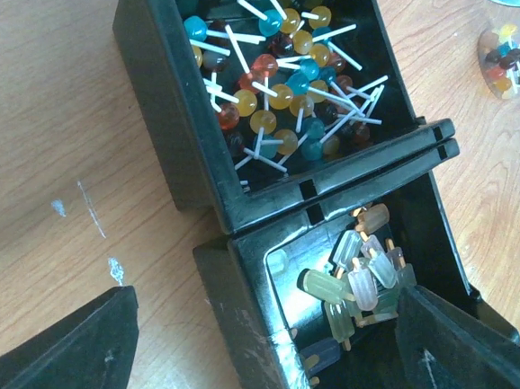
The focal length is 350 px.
Q1. Hey, is the jar at 515,55 within 20 centimetres of your fingertips right now? Yes or no?
A1. No

